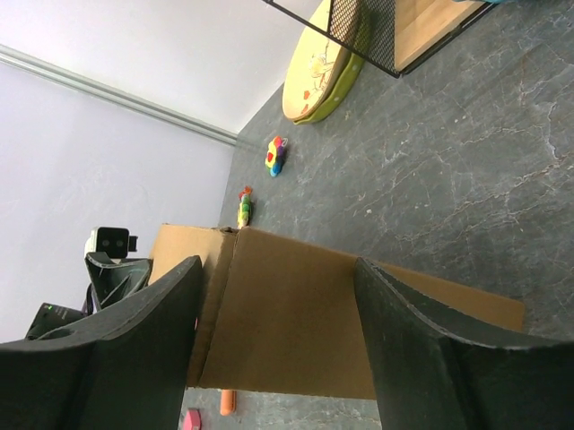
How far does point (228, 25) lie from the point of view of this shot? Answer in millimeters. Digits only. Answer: 643
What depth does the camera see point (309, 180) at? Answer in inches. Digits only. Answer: 19.6
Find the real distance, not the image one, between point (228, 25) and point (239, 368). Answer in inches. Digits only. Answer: 26.2
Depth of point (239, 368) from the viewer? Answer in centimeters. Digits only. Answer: 12.4
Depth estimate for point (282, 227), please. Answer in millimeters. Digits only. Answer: 543
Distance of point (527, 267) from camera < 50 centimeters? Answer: yes
